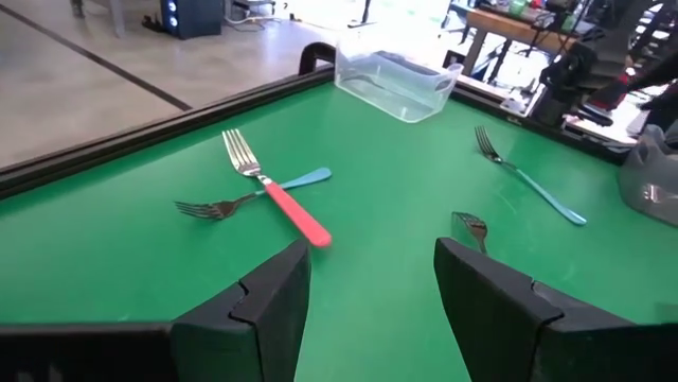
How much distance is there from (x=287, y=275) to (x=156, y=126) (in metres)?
0.389

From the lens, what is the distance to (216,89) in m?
2.343

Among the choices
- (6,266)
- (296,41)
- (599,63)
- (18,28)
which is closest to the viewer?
(6,266)

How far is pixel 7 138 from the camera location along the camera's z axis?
158.0 centimetres

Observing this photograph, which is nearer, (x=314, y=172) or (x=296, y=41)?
(x=314, y=172)

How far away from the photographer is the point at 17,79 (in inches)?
78.50

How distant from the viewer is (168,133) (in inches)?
15.96

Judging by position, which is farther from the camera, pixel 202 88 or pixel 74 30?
pixel 74 30

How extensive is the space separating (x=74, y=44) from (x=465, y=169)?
3.152m

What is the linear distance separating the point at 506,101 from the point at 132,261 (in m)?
0.675

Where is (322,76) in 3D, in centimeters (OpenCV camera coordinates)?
(-3.5, -21.0, 61.4)

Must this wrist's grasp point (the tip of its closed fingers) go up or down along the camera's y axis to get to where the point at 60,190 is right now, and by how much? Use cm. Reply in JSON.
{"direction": "up", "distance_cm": 2.3}

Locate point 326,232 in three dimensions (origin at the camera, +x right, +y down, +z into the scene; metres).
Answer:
(-0.014, 0.034, 0.309)

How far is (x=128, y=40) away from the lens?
2.724m

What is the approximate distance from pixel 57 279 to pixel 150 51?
9.765ft

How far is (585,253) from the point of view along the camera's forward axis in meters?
0.380

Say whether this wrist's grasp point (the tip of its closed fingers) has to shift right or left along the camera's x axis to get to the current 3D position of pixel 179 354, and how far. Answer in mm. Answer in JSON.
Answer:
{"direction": "left", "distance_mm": 27}

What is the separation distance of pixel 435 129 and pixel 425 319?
14.12 inches

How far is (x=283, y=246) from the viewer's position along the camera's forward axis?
0.310 meters

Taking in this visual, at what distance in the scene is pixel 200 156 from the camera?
0.391 m

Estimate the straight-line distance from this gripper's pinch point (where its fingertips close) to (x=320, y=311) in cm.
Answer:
17.5

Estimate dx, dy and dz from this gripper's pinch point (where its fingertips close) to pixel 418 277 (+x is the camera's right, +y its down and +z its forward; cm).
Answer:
(5.9, 5.6, 20.0)

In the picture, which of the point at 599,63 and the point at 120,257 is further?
the point at 599,63

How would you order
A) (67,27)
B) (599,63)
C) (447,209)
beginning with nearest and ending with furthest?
(447,209), (599,63), (67,27)

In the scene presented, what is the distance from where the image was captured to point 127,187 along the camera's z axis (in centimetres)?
33.3

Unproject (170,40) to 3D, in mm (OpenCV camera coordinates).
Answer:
(-1460, -1301, 2882)

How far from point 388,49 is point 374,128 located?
362mm
